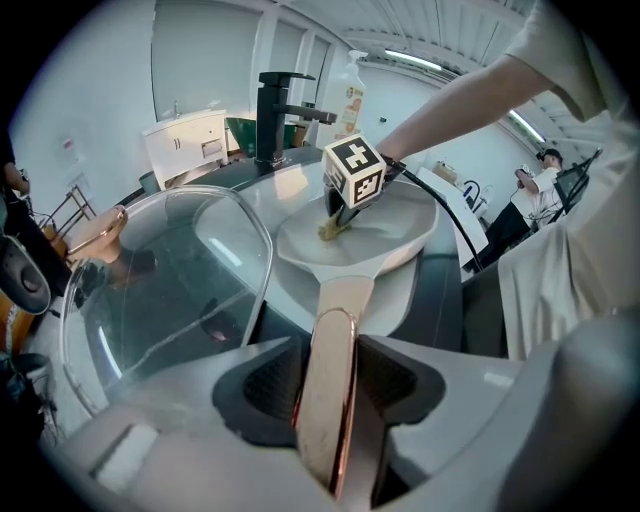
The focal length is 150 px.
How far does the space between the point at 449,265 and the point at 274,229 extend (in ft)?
1.075

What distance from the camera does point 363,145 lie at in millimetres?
165

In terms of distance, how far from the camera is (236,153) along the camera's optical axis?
2030 mm

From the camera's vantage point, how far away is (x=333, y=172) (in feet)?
0.619

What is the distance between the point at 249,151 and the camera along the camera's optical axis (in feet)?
6.118

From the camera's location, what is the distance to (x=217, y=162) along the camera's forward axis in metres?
1.650

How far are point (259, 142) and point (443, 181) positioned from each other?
2401mm

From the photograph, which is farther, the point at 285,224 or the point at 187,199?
the point at 285,224

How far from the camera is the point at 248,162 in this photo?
25.6 cm

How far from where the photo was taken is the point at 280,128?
21.8 cm

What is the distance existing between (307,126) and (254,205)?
2.995 m

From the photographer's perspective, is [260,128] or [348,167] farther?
[260,128]

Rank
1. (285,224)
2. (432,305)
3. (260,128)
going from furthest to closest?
(285,224)
(260,128)
(432,305)

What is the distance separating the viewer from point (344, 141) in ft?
0.540

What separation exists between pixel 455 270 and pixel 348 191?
210 mm

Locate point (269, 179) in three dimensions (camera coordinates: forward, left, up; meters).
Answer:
(0.249, 0.100, 0.148)

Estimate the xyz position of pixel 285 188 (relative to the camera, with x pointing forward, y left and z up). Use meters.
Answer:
(0.289, 0.079, 0.148)

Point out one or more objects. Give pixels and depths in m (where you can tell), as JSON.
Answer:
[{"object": "person", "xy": [529, 195]}, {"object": "scrubber", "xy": [330, 227], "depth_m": 0.329}]
